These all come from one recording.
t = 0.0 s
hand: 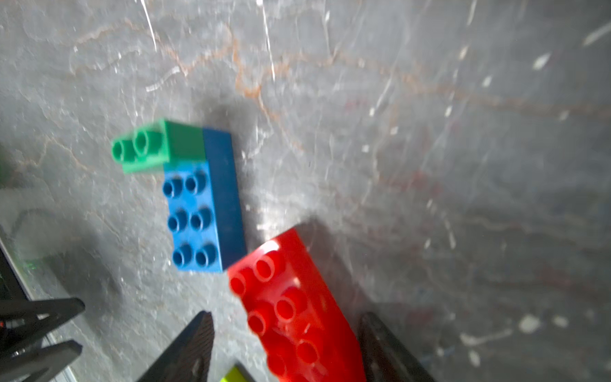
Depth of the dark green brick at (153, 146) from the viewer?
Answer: 3.4 inches
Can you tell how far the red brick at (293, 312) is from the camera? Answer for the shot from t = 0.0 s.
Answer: 3.4 inches
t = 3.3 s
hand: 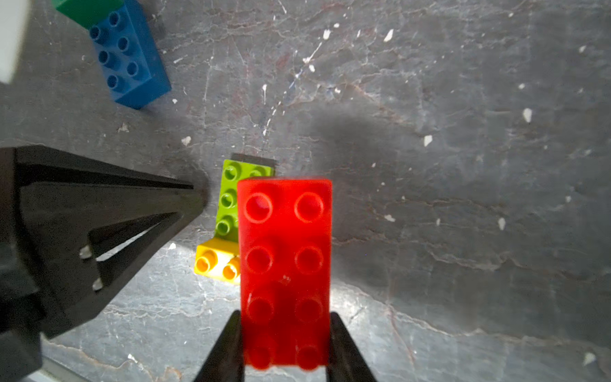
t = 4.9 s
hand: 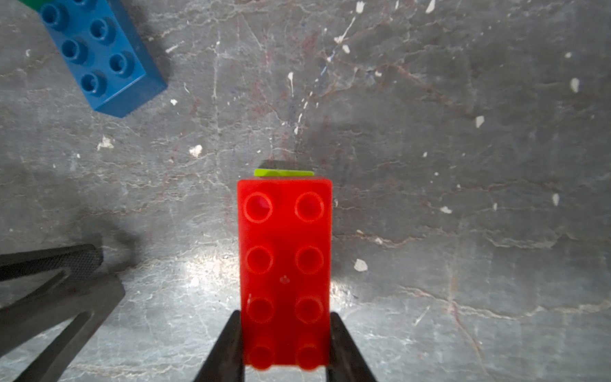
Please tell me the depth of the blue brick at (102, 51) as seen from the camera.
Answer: 3.9 inches
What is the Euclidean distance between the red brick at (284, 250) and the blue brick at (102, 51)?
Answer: 4.7 inches
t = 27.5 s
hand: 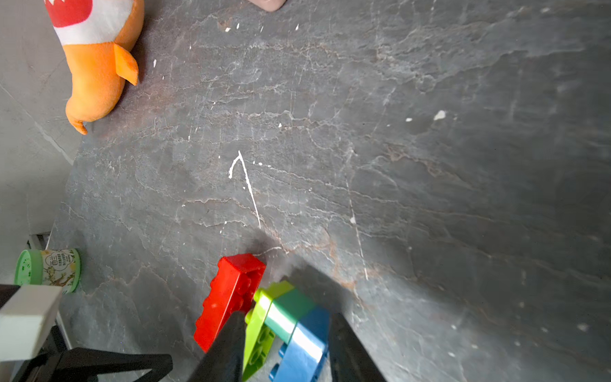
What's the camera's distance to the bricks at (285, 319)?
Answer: 5.2 inches
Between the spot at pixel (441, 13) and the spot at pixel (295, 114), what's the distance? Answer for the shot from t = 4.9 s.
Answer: 3.4 inches
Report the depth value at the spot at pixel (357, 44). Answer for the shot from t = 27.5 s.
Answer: 6.5 inches
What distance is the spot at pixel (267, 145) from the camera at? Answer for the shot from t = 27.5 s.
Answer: 7.5 inches
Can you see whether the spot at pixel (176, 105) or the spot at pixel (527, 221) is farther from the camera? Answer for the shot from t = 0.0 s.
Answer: the spot at pixel (176, 105)
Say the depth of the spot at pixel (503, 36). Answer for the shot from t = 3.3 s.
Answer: 5.1 inches
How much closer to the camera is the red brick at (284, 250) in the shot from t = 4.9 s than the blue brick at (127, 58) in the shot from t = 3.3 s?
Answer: 2.4 inches
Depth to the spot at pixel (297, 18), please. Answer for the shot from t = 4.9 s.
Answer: 4.6 inches
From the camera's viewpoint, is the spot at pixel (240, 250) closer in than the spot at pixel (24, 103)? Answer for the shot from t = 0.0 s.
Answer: yes
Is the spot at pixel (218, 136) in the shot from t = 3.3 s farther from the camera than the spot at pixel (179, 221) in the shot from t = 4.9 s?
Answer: yes
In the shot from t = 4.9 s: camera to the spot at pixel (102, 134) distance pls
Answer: 4.7 inches
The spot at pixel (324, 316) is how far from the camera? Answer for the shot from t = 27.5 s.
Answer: 5.8 inches
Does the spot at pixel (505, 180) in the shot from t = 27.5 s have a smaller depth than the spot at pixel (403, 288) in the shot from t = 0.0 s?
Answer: no
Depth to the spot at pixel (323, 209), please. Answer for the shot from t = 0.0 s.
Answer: 3.9 inches
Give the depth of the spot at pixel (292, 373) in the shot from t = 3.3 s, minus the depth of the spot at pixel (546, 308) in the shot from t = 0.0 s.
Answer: 3.0 inches
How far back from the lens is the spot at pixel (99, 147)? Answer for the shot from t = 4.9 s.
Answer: 4.7 inches
